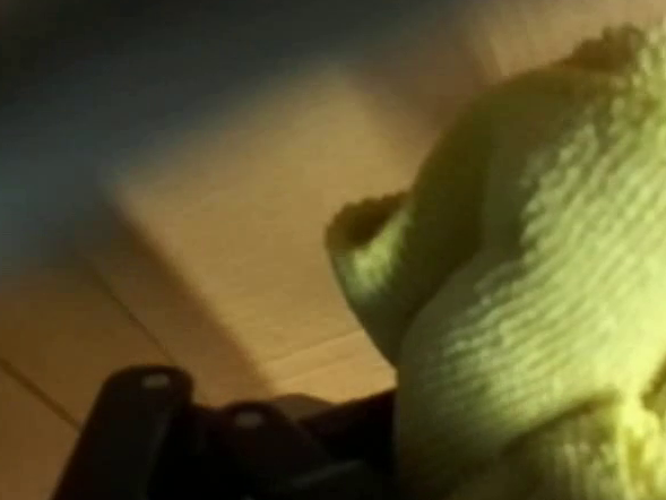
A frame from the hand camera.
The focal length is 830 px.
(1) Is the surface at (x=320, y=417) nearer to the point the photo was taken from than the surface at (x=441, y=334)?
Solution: Nope.
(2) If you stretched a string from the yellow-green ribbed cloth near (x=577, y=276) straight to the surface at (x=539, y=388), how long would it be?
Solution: Roughly 14 mm.
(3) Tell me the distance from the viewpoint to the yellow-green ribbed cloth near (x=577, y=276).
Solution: About 88 mm.
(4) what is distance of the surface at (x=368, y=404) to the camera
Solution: Approximately 120 mm.
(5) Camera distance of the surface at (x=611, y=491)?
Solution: It's about 90 mm away.
